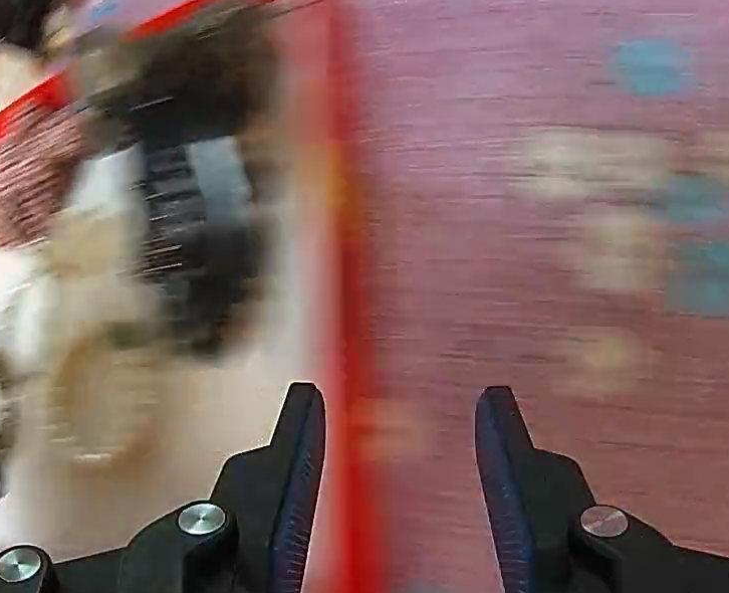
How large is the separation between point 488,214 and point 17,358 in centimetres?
23.8

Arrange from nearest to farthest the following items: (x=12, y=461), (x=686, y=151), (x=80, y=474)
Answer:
(x=686, y=151), (x=80, y=474), (x=12, y=461)

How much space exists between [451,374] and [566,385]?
1.39 inches

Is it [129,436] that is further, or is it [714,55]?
[129,436]

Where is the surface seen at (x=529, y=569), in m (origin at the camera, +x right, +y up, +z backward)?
(0.021, -0.036, -0.074)

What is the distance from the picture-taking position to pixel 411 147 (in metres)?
0.217

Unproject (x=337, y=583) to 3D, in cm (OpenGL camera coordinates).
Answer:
(-0.9, -8.8, -17.6)

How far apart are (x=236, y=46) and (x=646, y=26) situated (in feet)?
0.526

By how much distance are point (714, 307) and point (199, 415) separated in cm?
17.4

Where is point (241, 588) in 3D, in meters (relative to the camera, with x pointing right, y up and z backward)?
(-0.016, -0.038, -0.072)

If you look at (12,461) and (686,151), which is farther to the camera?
(12,461)

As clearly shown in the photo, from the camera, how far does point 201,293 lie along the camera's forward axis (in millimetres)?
211

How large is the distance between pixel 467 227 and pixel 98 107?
0.156 metres

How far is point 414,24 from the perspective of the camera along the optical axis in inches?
9.31

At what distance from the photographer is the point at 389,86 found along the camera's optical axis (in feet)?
0.758

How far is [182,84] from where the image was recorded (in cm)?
19.8

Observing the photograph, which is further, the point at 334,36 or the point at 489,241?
the point at 334,36

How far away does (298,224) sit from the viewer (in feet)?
0.734

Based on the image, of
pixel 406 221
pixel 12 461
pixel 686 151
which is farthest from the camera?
pixel 12 461

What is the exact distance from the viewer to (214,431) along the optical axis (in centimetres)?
21.1

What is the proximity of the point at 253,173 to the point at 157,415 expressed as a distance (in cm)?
10.3

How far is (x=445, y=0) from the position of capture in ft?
0.765

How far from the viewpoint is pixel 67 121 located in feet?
0.948
